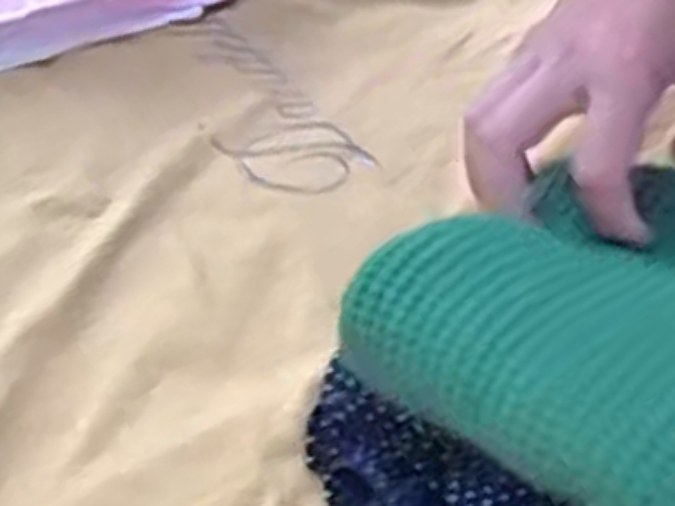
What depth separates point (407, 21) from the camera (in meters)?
0.689

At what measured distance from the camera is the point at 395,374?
45.6 cm

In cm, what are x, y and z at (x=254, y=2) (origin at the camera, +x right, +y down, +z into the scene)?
(-4.8, -14.7, 69.8)

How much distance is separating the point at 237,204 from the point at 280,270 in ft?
0.162

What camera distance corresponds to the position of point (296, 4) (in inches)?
27.52

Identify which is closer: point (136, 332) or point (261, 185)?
point (136, 332)

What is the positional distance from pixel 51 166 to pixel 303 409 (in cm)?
19.4

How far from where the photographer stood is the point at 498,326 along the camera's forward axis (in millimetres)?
474

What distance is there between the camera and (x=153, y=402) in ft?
1.702

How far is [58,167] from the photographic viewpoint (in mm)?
603

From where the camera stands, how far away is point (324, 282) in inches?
22.38

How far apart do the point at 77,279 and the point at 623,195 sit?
246 millimetres

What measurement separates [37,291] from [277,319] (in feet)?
0.372

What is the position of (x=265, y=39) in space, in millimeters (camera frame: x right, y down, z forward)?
(-41, -122, 678)

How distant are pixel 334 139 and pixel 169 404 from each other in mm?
179

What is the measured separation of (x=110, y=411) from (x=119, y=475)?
3.5 cm

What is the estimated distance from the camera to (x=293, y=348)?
0.542m

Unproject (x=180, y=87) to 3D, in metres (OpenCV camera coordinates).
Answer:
(-0.086, -0.091, 0.651)

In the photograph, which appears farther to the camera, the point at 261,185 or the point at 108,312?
the point at 261,185

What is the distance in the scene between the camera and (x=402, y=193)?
1.958 ft
